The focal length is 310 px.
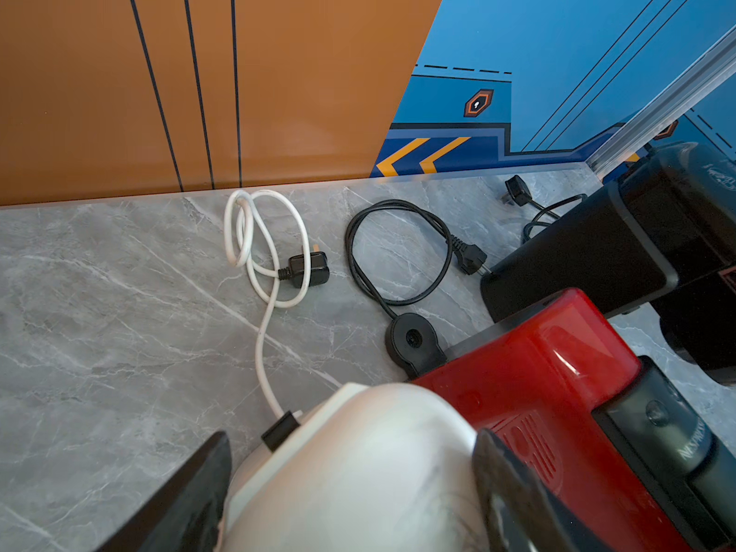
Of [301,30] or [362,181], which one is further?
[362,181]

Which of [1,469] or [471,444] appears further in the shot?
[1,469]

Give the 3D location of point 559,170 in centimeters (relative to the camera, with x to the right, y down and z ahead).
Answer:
(39.1, -20.2, 65.3)

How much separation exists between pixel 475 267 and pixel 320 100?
11.02 inches

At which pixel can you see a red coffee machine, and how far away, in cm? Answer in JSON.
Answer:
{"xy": [544, 373], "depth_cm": 20.0}

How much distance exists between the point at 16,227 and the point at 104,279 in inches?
4.02

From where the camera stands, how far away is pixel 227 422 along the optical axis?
282 millimetres

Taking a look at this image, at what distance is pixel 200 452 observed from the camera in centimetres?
8.0

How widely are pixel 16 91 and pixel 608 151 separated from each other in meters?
0.959

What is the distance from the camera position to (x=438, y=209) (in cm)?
49.4

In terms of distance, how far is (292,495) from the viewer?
0.292 ft

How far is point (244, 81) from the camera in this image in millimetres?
307

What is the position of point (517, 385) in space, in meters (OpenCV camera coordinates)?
(0.099, 0.068, 0.214)

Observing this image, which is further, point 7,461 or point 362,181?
point 362,181

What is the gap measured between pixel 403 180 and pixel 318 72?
0.214 m

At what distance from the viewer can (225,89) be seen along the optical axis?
1.005 feet

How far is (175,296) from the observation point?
31.6cm

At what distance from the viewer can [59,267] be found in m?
0.293
